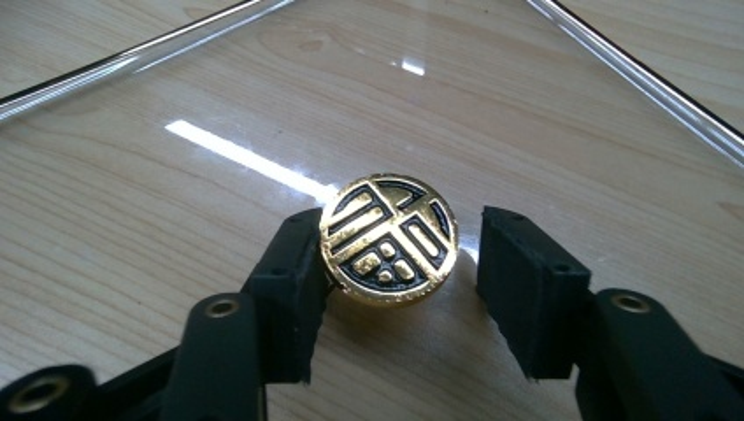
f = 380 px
In this picture, how far from the camera is the round gold knob at x=388, y=225, in metres? Leave out the unit.
Answer: 0.087
How wide should I open the fingers to get around the round gold knob at x=388, y=225, in metres? Leave out the unit.
Answer: 0.030
